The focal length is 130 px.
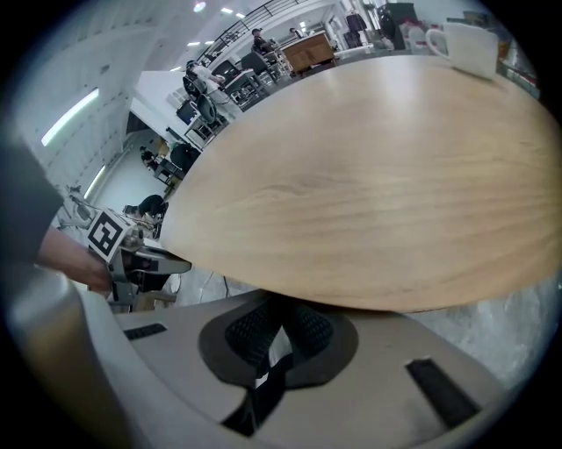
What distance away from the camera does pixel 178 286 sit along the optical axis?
986mm

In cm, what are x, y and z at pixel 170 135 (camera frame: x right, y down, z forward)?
(-306.7, -227.2, 265.0)

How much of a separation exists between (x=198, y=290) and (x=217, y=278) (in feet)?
0.77

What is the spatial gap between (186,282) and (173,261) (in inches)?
43.87

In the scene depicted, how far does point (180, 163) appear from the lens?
6.222 ft

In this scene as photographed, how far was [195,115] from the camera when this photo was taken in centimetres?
221.1

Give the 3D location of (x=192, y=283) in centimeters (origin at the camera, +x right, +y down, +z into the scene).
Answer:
(-72.9, 54.3, 89.7)

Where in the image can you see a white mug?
[466,46]

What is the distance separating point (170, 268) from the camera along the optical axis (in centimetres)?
18.6

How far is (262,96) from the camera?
1.83 meters

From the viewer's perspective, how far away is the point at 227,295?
682 mm

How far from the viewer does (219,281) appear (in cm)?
76.3

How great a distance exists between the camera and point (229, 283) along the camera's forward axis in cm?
71.3
